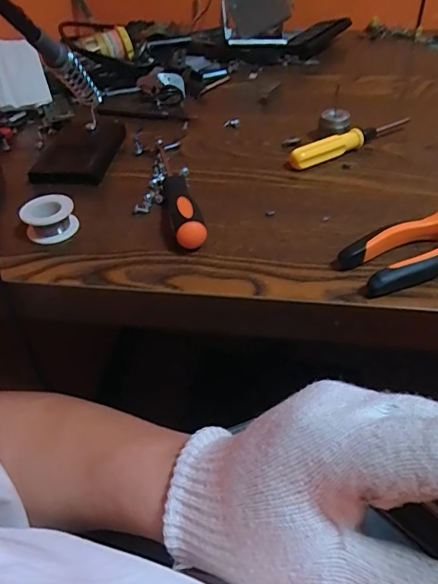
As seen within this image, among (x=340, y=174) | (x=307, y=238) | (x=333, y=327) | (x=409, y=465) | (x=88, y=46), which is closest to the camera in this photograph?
(x=409, y=465)

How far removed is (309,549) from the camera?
0.562 ft

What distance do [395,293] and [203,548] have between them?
208 millimetres

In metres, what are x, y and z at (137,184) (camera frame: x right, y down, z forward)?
(-0.079, -0.104, 0.448)

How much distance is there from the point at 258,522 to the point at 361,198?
1.022ft

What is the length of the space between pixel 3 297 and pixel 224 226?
187 mm

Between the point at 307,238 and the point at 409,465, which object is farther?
the point at 307,238

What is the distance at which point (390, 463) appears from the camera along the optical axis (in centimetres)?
14.8

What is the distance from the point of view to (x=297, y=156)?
1.441 feet

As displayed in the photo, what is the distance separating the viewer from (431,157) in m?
0.456

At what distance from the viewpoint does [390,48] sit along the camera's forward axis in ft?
2.309

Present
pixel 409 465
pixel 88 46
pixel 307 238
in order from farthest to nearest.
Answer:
pixel 88 46 → pixel 307 238 → pixel 409 465

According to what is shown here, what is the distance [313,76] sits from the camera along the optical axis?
0.617 m

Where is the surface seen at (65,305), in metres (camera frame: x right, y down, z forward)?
(-0.122, 0.011, 0.368)

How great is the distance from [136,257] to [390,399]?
0.243 metres

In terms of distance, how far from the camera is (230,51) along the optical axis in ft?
2.172

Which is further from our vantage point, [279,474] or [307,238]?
[307,238]

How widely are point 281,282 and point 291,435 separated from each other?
0.580ft

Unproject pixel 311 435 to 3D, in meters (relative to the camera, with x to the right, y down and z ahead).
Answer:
(0.033, 0.052, 0.168)

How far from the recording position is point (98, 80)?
24.88 inches

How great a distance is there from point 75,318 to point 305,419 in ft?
0.830

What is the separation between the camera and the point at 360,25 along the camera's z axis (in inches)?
29.45

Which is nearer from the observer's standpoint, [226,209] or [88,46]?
[226,209]
